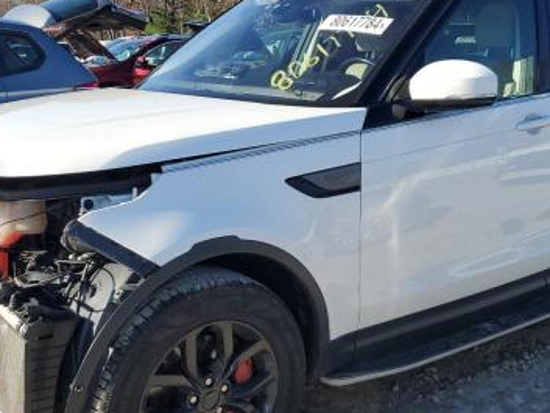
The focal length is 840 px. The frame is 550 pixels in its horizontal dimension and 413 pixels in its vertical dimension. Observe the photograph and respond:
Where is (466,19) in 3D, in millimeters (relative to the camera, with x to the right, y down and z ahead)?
(833, -812, 3670)

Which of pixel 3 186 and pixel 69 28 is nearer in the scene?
pixel 3 186

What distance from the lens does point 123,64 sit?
44.0 ft

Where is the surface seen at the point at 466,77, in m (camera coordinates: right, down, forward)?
(0.72, -0.48, 3.16)

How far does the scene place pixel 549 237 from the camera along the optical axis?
3.99 metres

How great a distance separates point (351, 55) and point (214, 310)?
4.27 ft

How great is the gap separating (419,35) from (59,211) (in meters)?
1.63

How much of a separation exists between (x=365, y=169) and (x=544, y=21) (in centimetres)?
150

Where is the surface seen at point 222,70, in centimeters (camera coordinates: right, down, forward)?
(-24, -62, 388)

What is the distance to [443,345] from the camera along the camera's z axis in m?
3.57

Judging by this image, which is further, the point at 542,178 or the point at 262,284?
the point at 542,178

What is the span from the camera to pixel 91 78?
7.42 meters

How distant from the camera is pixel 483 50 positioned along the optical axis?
3772 mm

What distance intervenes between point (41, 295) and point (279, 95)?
1286 mm

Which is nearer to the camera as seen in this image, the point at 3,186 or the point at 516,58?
the point at 3,186

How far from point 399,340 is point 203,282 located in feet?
3.44

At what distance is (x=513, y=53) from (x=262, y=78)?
1.19 metres

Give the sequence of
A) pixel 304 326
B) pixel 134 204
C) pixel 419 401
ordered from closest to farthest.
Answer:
pixel 134 204, pixel 304 326, pixel 419 401

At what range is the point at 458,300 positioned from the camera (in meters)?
3.64

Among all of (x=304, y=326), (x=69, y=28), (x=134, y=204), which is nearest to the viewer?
(x=134, y=204)

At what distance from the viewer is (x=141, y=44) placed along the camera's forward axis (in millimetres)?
16294

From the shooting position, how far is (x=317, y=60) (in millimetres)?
3557

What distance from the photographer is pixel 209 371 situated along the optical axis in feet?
9.58
